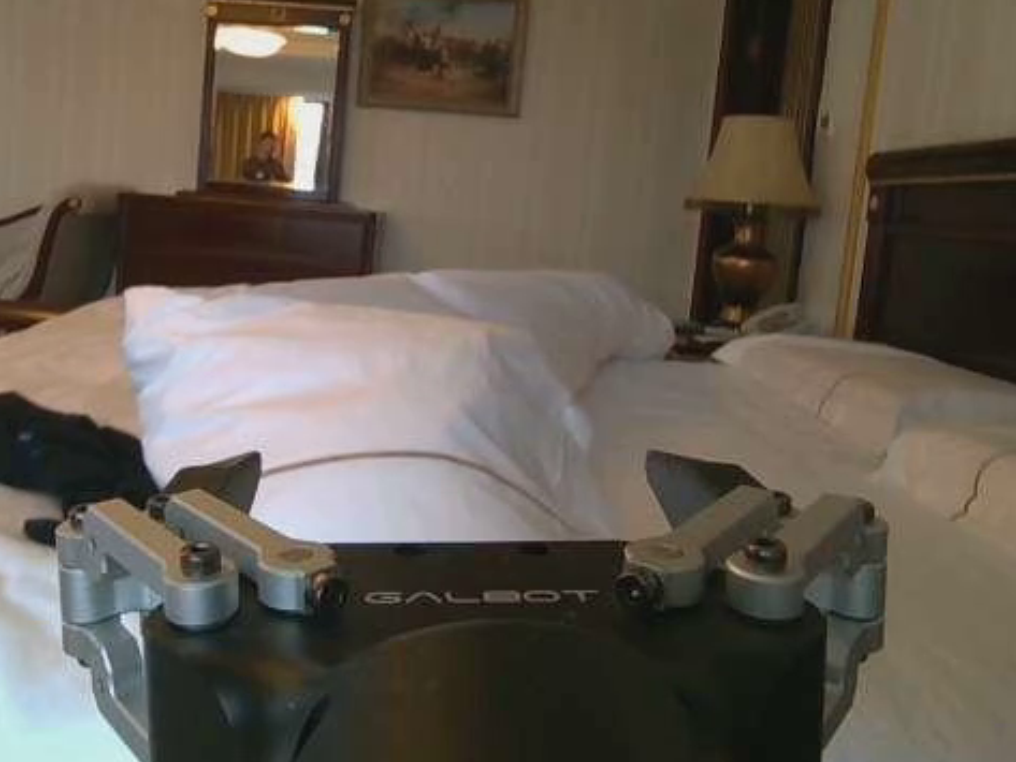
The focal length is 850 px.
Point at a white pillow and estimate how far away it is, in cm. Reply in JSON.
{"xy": [871, 391], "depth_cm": 157.9}
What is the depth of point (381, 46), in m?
3.984
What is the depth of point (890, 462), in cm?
128.2
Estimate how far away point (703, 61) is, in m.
3.933
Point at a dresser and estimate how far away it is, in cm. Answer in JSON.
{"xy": [187, 237], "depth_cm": 365.7}
